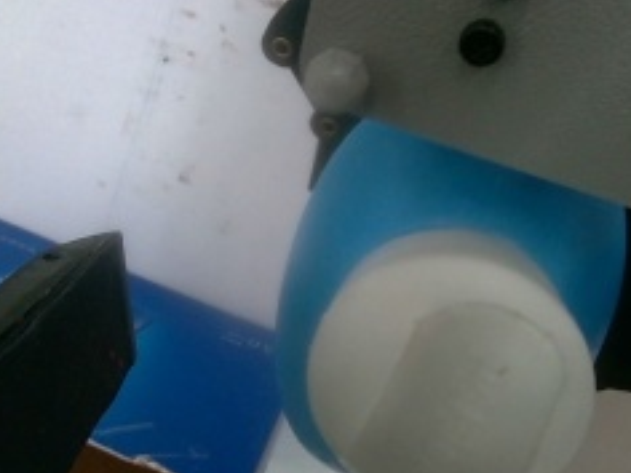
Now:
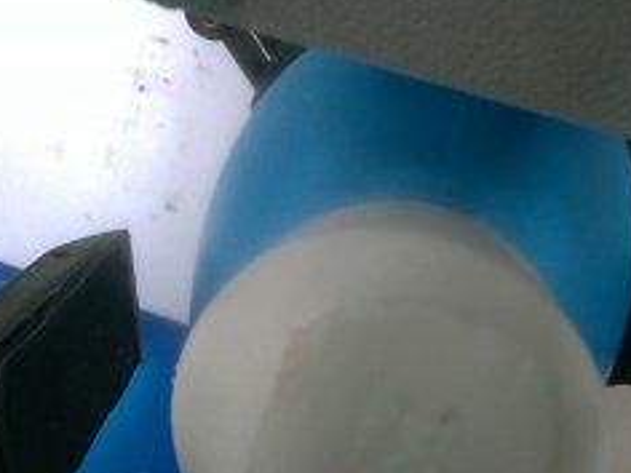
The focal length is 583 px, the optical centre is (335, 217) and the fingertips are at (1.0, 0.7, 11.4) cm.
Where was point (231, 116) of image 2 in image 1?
[253, 93]
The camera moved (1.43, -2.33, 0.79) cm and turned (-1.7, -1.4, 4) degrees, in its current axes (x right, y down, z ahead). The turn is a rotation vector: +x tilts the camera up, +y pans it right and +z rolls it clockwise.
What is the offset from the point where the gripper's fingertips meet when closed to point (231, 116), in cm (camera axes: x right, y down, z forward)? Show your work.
Same point in image 1: (253, 93)
Lens distortion: small
With the camera's turn undone = (253, 93) rotated by (1.7, 1.4, -4) degrees = (258, 81)
Disparity in y = 81 − 116 = -35 px
Pixels from centre = 81 − 217 = -136 px
Depth = (focal length × move down − pixels from centre × move ahead) / disparity = (583 × (-2.33) − (-136) × 0.79) / (-35) = (-1358.39 − (-107.44)) / (-35) = -1250.95 / (-35) = 35.7 cm
Right of the camera = (x − centre x) × depth / focal length = (231 − 335) × 35.7 / 583 = -6.4 cm
Down from the camera = (y − centre y) × depth / focal length = (116 − 217) × 35.7 / 583 = -6.2 cm
Offset = (right, down, depth) − fingertips = (-6.4, -6.2, 35.7) − (1.0, 0.7, 11.4) = (-7.4, -6.9, 24.3) cm
Between the fingers? no
